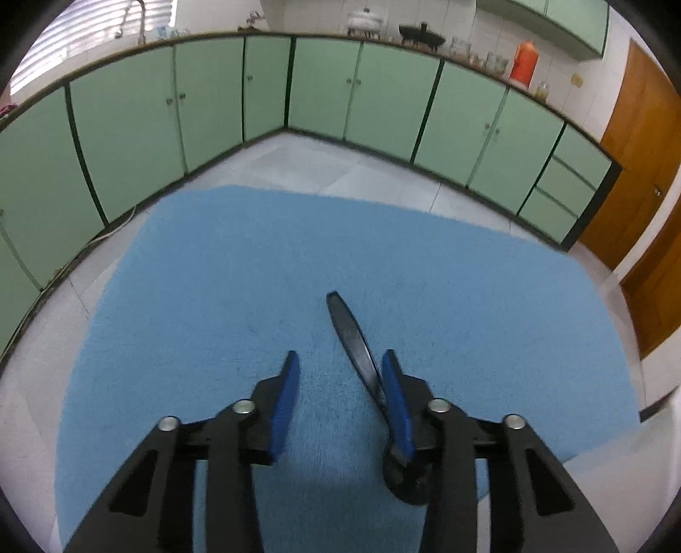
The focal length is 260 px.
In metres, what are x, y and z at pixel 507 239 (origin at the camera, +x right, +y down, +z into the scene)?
(0.193, -0.057, 0.253)

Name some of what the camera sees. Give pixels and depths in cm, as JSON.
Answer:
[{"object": "cabinets", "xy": [324, 89], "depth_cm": 128.9}]

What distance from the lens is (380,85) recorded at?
1142 millimetres

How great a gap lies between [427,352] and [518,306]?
0.111m

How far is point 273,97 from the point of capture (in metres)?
1.305

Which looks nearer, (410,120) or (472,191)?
(410,120)

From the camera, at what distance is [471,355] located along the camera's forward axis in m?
0.154

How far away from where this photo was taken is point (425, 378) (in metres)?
0.141

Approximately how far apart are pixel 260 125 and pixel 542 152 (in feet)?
5.539

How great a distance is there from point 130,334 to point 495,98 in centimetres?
158.0

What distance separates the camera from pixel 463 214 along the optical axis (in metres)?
1.250

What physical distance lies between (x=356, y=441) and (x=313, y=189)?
3.922 feet

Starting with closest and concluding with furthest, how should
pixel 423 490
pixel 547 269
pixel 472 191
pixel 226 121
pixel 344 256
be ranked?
1. pixel 423 490
2. pixel 344 256
3. pixel 547 269
4. pixel 226 121
5. pixel 472 191

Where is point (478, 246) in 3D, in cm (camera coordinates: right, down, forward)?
(13.6, -4.2, 22.9)

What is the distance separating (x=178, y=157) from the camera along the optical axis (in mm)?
955

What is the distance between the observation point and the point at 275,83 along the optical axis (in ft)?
4.034

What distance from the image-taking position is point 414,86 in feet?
3.502

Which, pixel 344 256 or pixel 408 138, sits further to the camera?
pixel 408 138
